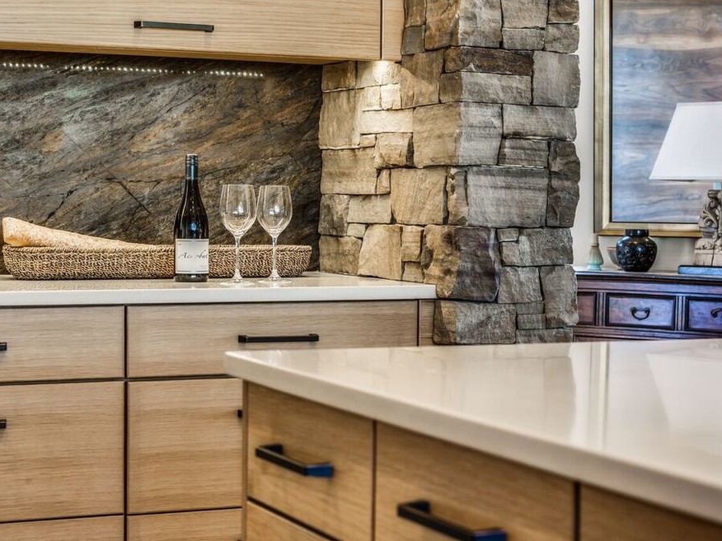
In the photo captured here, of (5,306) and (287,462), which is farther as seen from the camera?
(5,306)

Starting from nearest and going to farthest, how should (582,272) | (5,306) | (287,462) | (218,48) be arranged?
(287,462)
(5,306)
(218,48)
(582,272)

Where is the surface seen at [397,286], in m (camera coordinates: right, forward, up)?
(0.09, 2.67, -0.04)

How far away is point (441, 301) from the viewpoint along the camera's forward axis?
272cm

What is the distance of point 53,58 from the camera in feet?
9.75

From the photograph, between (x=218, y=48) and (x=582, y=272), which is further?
(x=582, y=272)

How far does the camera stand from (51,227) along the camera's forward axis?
300 centimetres

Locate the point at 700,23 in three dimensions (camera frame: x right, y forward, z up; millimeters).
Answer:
(1352, 4278, 985)

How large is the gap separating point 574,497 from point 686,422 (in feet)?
0.55

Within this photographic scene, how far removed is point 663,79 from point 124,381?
2.84 meters

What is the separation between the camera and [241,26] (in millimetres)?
2781

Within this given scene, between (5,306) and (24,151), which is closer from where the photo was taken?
(5,306)

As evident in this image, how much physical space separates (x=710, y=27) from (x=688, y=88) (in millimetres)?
251

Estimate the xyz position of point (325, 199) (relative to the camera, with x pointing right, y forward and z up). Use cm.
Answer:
(-11, 326, 21)

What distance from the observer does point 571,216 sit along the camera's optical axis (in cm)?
284

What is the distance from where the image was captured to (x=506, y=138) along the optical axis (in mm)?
2734

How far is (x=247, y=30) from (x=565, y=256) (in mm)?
1016

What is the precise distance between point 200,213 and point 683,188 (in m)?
2.27

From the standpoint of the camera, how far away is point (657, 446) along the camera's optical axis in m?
0.86

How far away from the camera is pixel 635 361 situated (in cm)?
146

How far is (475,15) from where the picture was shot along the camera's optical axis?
267 centimetres

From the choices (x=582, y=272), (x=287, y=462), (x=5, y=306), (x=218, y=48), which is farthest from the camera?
(x=582, y=272)

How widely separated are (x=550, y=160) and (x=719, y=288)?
1.18 meters
